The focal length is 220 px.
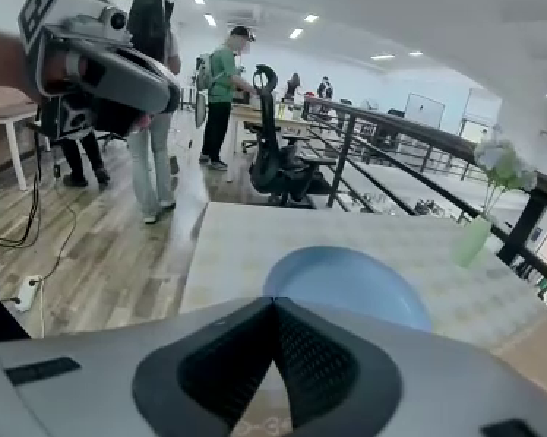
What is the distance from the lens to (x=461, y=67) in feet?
8.049

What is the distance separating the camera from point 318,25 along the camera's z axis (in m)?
3.193

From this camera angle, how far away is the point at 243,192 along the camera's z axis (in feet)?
7.302

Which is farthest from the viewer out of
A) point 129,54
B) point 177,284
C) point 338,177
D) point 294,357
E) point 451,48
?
point 451,48

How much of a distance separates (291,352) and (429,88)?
581.8 centimetres

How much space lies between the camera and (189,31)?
3.292 metres

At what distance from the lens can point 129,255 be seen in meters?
1.267

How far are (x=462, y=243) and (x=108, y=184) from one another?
8.601 ft

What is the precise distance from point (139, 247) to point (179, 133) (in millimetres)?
3161

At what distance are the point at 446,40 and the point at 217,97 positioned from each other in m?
3.494

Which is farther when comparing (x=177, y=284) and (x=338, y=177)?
(x=338, y=177)

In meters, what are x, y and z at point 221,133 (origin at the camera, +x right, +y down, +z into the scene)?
(-0.640, -1.026, 2.531)

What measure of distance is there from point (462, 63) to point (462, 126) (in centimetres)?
176.6

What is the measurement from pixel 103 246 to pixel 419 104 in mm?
5695

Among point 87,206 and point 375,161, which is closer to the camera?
point 87,206

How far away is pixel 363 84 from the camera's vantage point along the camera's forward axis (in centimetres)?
391.5

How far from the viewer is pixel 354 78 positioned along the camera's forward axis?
3.849 meters

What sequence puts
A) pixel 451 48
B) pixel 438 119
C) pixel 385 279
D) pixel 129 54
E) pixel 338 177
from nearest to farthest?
pixel 129 54
pixel 385 279
pixel 338 177
pixel 451 48
pixel 438 119

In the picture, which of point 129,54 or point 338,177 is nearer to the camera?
point 129,54

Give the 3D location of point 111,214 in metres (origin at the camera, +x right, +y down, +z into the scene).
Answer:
(-1.305, -0.007, 1.568)

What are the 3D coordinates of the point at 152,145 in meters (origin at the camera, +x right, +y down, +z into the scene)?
(-0.940, -0.548, 1.530)

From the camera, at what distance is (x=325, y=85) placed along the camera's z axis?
148.64 inches

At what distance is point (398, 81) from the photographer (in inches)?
150.94
